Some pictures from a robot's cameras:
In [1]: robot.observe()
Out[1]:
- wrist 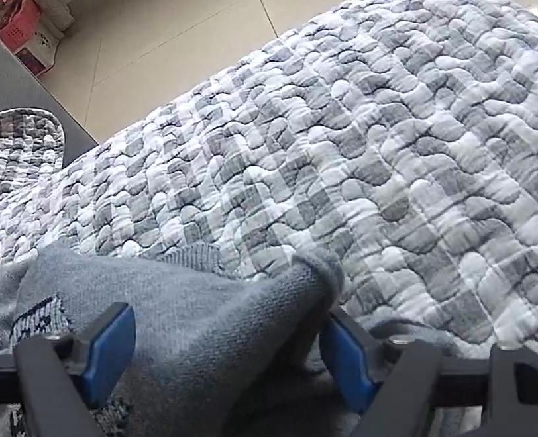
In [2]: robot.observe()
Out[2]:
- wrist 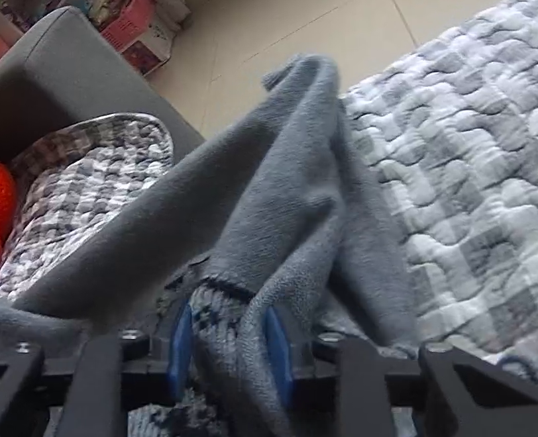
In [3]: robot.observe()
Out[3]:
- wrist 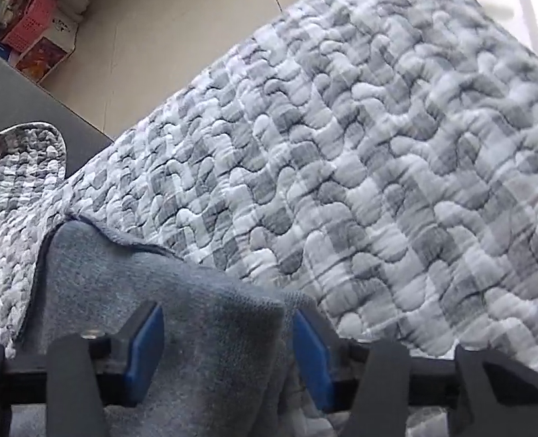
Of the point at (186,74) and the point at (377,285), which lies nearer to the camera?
point at (377,285)
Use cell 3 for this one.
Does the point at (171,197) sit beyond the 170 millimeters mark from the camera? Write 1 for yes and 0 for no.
1
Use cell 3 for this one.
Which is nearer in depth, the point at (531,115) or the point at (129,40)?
point at (531,115)
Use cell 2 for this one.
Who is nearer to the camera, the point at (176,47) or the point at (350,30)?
point at (350,30)
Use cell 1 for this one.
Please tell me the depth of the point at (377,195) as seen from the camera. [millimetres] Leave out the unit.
243
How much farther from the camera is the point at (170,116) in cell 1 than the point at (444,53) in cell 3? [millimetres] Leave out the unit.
128
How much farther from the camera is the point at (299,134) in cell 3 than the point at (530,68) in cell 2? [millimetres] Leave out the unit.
80
